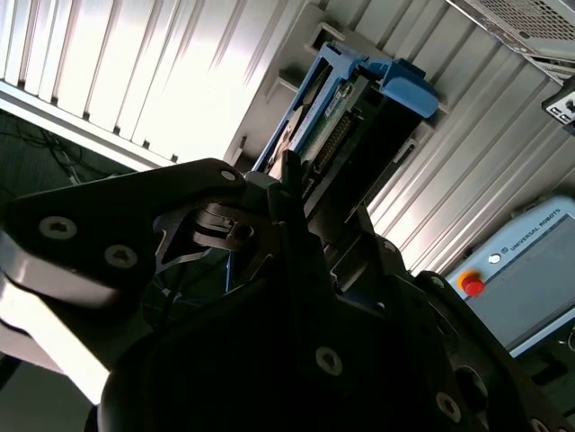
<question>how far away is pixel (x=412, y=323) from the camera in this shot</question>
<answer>3.4 inches or so.</answer>
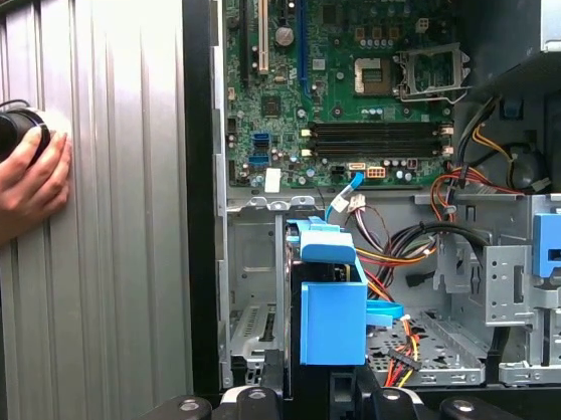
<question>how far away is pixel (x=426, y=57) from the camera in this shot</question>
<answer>16.4 inches or so.</answer>
